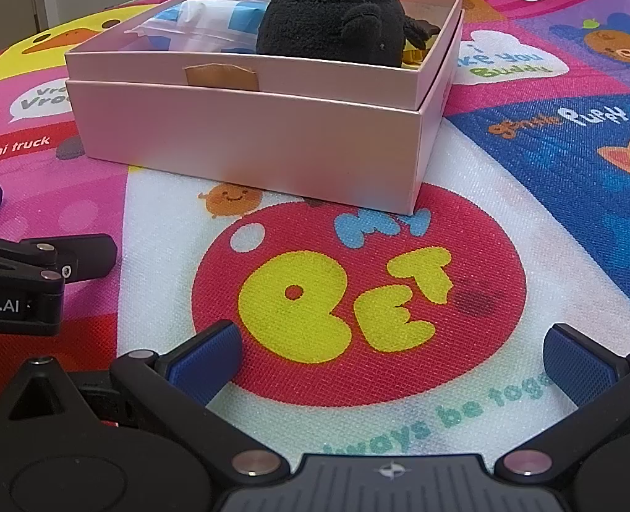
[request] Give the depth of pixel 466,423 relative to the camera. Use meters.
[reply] 0.124 m from the camera.
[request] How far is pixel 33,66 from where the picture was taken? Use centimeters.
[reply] 35.6 cm from the camera.
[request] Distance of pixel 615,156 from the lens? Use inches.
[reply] Estimated at 8.7 in.
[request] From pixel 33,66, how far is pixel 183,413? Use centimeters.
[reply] They're about 43.3 cm apart.
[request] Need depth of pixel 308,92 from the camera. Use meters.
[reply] I'd say 0.177 m.
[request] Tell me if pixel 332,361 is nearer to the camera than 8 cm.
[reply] Nope.
